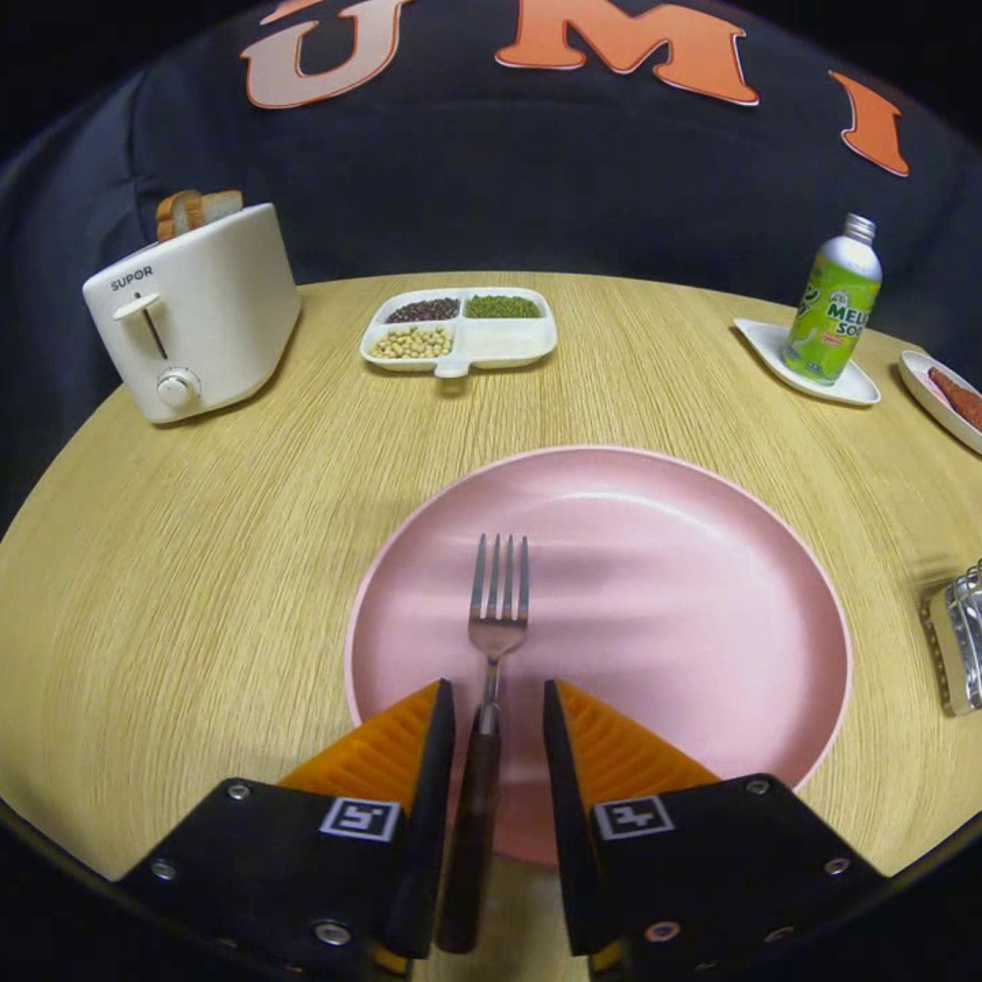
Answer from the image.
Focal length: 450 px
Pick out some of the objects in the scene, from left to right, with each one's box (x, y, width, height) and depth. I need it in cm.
- white toaster: [82, 203, 218, 220]; 22.1 cm
- pink plate: [345, 446, 506, 419]; 19.0 cm
- white divided tray: [359, 286, 199, 92]; 32.0 cm
- fork with dark handle: [436, 535, 93, 418]; 17.7 cm
- small white plate: [734, 318, 147, 88]; 31.6 cm

